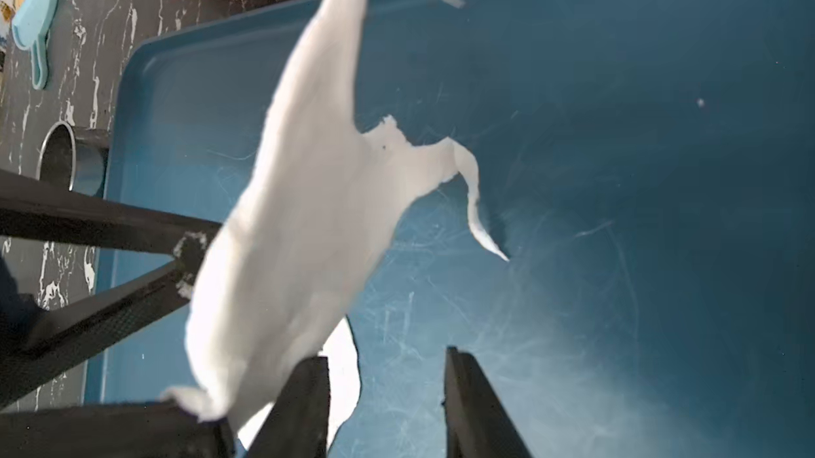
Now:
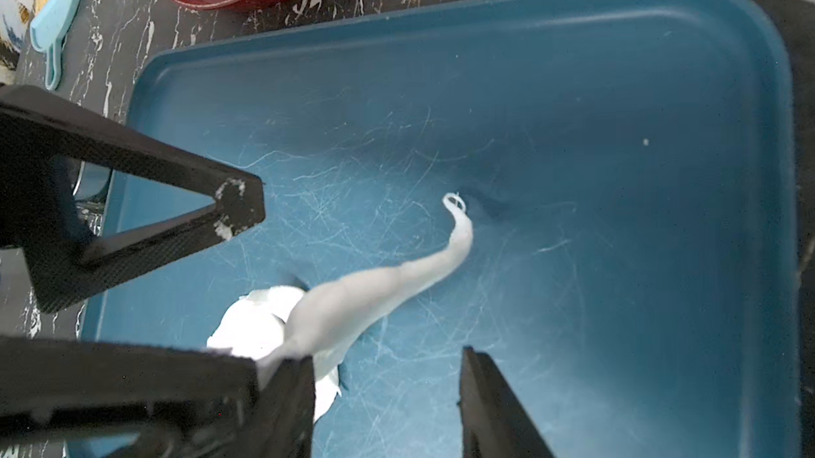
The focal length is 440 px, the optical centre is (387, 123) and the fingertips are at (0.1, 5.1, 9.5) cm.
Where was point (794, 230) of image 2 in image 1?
out of view
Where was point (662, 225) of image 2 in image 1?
[726, 198]
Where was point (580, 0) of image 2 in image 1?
out of view
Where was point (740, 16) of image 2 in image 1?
out of view
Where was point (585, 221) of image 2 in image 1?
[630, 198]
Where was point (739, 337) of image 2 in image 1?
out of view
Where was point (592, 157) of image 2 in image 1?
[636, 124]
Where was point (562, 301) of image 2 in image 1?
[608, 290]
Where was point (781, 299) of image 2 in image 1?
out of view
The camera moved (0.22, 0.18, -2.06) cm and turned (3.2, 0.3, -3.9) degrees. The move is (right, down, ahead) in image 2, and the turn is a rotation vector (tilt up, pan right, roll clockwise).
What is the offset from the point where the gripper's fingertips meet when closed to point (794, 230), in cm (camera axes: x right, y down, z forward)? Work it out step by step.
In image 1: out of view, so can't triangulate
Depth by eye: about 11.4 cm
Right of the camera: about 10.6 cm
Down from the camera: about 2.6 cm
From the fingertips = (right, down, depth) - fingertips = (10.6, 2.6, 11.4) - (0.1, 5.1, 9.5) = (10.5, -2.5, 1.9) cm
If I closed now, would that point be between the fingertips? no
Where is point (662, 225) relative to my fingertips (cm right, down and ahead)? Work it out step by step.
In image 1: (726, 198)
Lens distortion: small
With the camera's turn undone = (726, 198) rotated by (-3.2, -0.3, 3.9) degrees = (720, 246)
Parallax in x = 720 - 662 = 58 px
Pixels from centre = 720 - 387 = 333 px
Depth = (focal length * move right - pixels from centre * move ahead) / parallax = (440 * 0.22 - 333 * (-2.06)) / 58 = (96.8 - (-685.98)) / 58 = 782.78 / 58 = 13.5 cm
Right of the camera: about 8.5 cm
Down from the camera: about 2.9 cm
From the fingertips = (right, down, depth) - fingertips = (8.5, 2.9, 13.5) - (0.1, 5.1, 9.5) = (8.4, -2.2, 4.0) cm
If I closed now, would that point be between the fingertips? no
